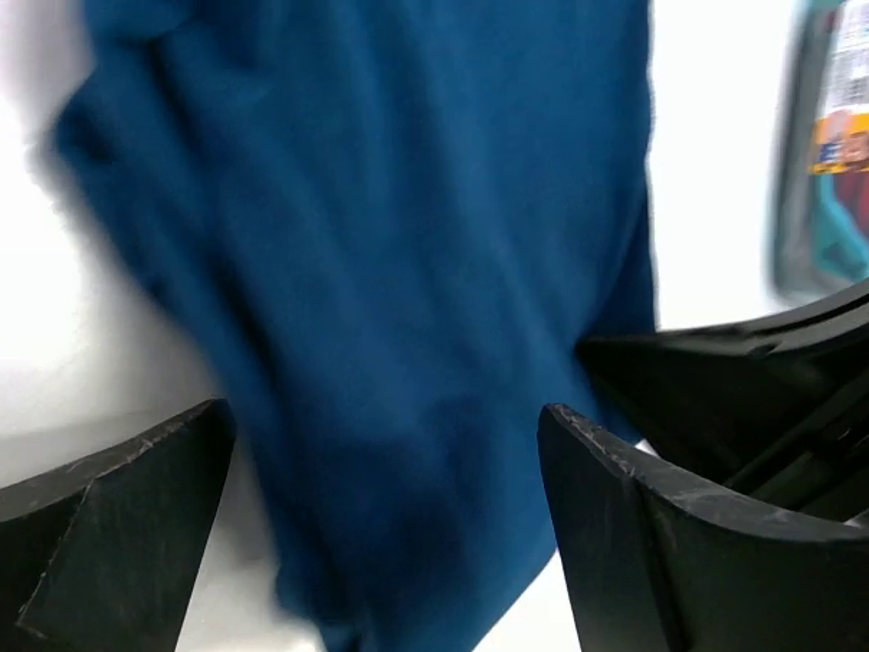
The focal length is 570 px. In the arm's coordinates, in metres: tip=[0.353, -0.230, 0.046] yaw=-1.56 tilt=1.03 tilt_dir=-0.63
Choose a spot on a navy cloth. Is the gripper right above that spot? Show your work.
Navy cloth: at (380, 200)
Where the gripper would land: (375, 413)
Gap right in the picture ≈ 0.010 m
Gap up in the picture ≈ 0.057 m
Picture right, in the arm's axes = (cos(yaw), sin(yaw)) = (cos(-1.56), sin(-1.56)) = (0.011, -1.000)
Picture up, in the arm's axes = (-sin(yaw), cos(yaw)) = (1.000, 0.011)
Move = gap right * picture right + gap up * picture up = 0.010 * (0.011, -1.000) + 0.057 * (1.000, 0.011) = (0.057, -0.009) m
New position = tip + move = (0.353, -0.230) + (0.057, -0.009) = (0.410, -0.239) m
Length of the move = sqrt(0.057^2 + (-0.009)^2) = 0.058 m
Lined up (within 0.02 m)? 0.058 >= 0.02, so no
